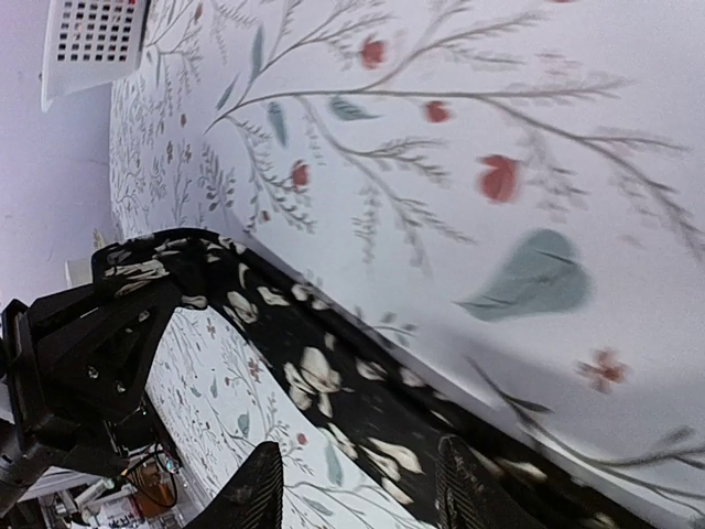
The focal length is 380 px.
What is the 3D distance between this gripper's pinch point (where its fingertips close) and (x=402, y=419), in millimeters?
18

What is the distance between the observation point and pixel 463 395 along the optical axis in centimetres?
9.7

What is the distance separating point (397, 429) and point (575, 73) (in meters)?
0.11

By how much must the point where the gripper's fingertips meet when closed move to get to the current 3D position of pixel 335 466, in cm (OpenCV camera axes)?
(-1.0, 3.9, 5.8)

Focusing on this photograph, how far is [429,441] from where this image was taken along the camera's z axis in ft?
0.33

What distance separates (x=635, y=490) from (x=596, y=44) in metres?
0.10

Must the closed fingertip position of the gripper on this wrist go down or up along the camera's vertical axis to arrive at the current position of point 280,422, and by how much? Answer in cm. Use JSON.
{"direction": "down", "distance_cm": 3.1}

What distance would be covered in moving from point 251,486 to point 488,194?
3.33 inches

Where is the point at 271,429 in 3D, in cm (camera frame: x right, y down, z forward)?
(-4.6, 9.3, 19.2)

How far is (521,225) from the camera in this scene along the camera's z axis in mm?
79

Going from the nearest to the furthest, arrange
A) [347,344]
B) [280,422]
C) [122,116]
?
[347,344] → [280,422] → [122,116]

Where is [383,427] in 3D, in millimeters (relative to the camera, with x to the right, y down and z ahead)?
(9, 53, 112)

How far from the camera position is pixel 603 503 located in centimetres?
6.6

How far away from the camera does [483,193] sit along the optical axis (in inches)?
3.34

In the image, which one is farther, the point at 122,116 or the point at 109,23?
the point at 122,116

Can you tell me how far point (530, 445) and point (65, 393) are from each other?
18.4 cm

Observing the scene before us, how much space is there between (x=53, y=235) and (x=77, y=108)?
0.23m

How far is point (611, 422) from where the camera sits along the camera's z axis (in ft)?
0.22

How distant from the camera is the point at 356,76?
0.353 ft

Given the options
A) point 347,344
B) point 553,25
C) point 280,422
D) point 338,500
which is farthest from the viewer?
point 280,422

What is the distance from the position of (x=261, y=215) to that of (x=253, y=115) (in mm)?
45

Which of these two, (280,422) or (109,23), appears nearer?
(280,422)

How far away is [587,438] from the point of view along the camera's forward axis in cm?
7.1

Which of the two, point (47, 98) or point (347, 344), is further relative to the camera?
point (47, 98)

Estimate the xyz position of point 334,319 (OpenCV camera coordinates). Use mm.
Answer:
(-7, 20, 130)

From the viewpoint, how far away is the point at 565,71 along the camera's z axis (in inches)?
2.52

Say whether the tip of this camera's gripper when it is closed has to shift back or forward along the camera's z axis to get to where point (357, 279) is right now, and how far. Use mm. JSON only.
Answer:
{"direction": "forward", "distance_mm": 28}
